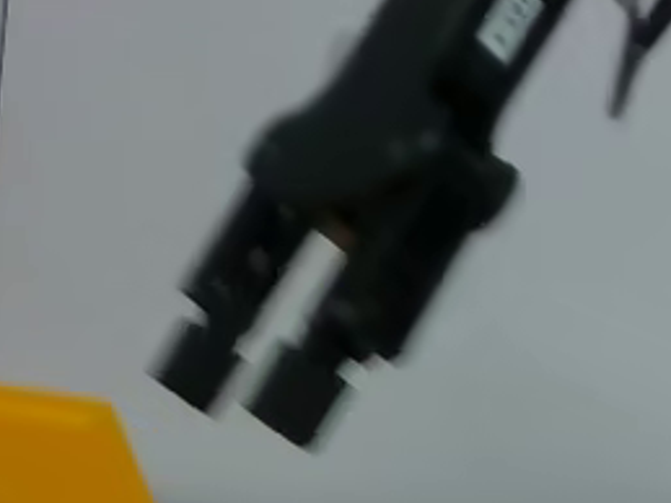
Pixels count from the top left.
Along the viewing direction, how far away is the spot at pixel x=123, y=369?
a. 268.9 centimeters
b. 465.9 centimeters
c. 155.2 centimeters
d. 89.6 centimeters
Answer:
d.
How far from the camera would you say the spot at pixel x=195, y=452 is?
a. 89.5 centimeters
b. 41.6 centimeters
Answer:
a.
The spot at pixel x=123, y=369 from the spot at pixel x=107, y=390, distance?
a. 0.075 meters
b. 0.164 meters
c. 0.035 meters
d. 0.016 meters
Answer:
d.
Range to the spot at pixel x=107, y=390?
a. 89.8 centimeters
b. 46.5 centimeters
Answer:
a.
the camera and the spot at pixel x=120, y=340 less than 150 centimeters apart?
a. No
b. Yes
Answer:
b.
